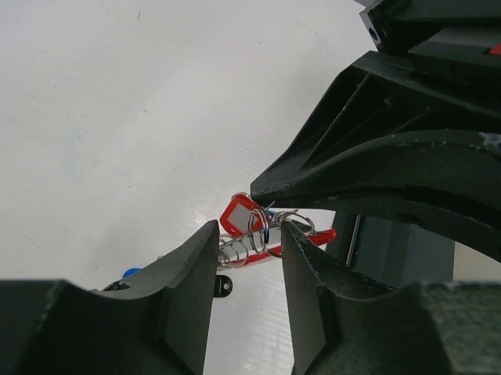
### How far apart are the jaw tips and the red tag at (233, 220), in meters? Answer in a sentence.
Distance from the claw tips to the red tag at (233, 220) is estimated at 0.020 m.

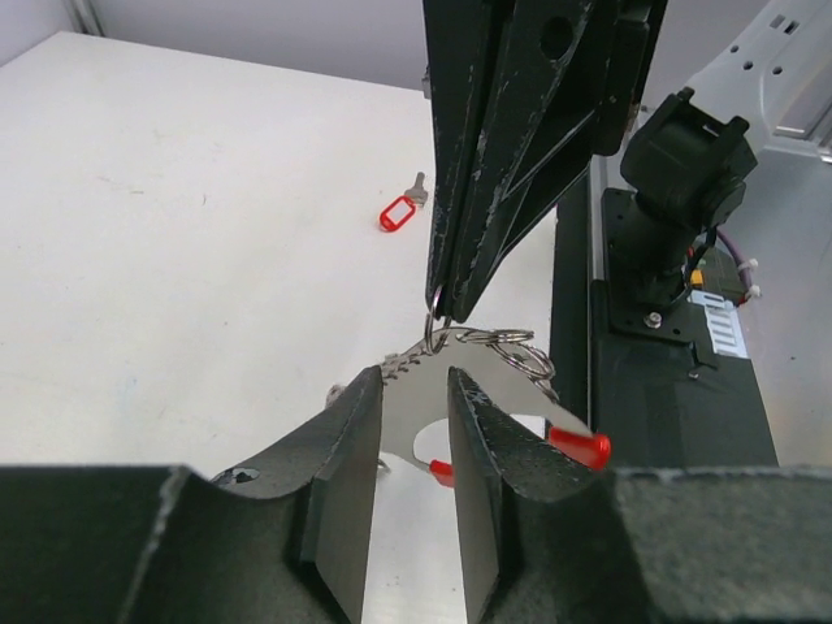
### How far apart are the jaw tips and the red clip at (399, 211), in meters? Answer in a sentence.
Distance from the claw tips to the red clip at (399, 211) is estimated at 0.375 m.

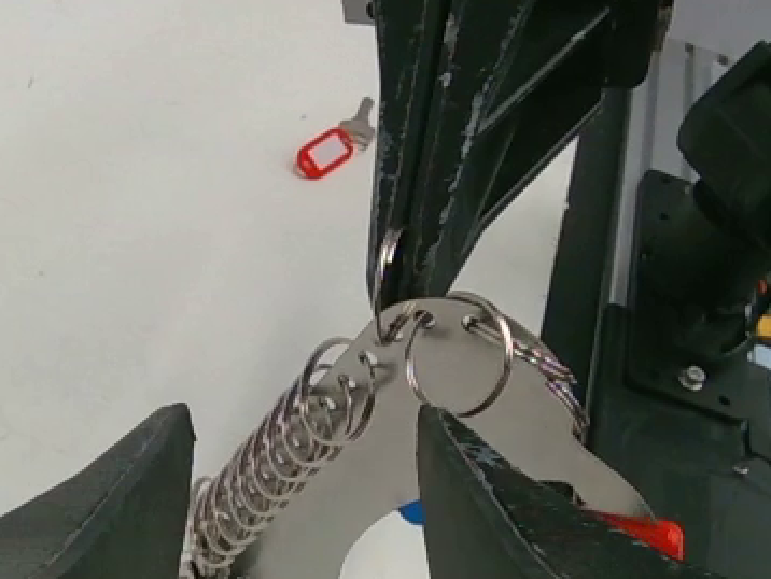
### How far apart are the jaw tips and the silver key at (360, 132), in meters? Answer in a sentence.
Distance from the claw tips to the silver key at (360, 132) is estimated at 0.433 m.

